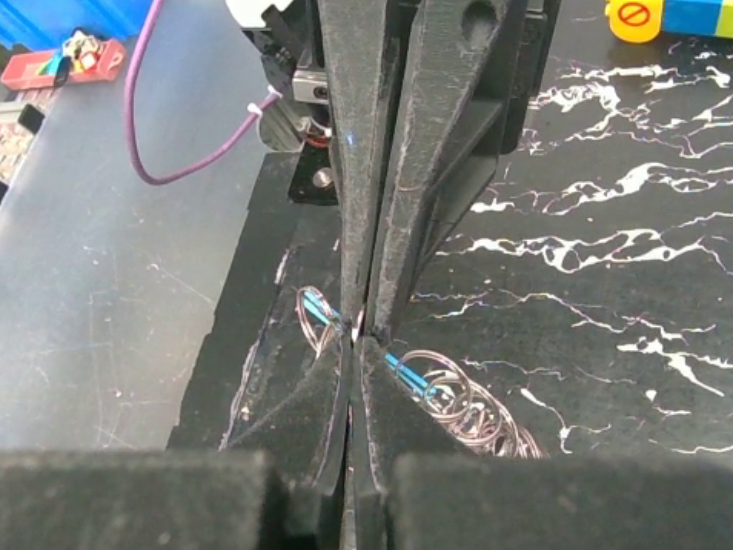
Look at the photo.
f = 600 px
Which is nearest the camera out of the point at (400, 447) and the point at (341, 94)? the point at (400, 447)
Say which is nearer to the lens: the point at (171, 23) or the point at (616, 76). the point at (616, 76)
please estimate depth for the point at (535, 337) 41.7 cm
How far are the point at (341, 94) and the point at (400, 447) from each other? 9.1 cm
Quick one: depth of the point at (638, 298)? 40.2 cm
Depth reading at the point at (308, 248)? 52.5 cm
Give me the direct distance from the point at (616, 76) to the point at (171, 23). 55.4 cm
